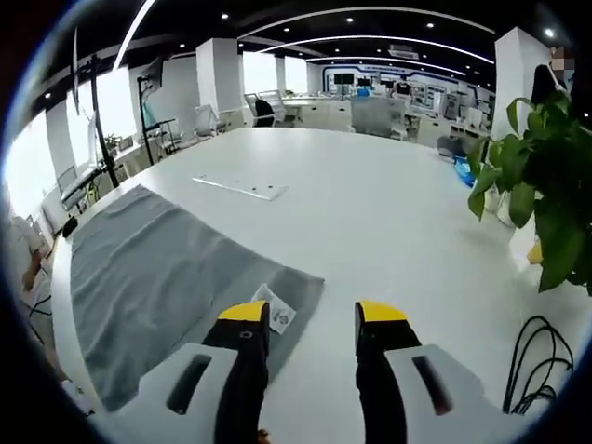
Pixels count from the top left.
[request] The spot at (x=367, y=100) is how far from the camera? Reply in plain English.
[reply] Roughly 5.9 feet.
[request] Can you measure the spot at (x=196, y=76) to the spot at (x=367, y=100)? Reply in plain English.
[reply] Roughly 14.6 feet in a straight line.
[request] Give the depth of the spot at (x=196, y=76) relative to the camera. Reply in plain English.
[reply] The spot at (x=196, y=76) sits about 11.6 feet away.
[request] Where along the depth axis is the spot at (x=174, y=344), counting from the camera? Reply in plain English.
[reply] Roughly 0.5 feet.
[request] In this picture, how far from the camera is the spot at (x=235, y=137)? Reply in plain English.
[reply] That's 2.8 feet.
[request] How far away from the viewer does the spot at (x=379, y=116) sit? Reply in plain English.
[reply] I'd say 6.0 feet.
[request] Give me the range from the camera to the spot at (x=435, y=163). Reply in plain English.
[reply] I'd say 1.6 feet.
